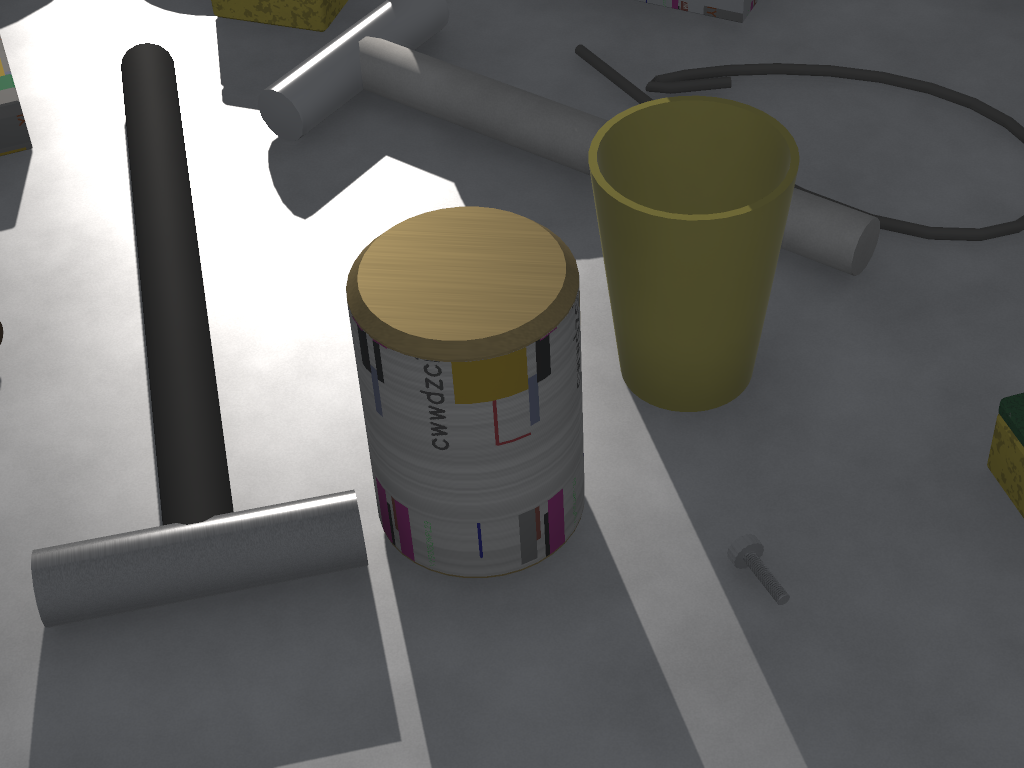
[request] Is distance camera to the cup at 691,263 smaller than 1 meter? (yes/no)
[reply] yes
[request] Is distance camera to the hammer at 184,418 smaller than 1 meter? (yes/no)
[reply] yes
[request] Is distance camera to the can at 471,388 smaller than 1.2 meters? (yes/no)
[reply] yes
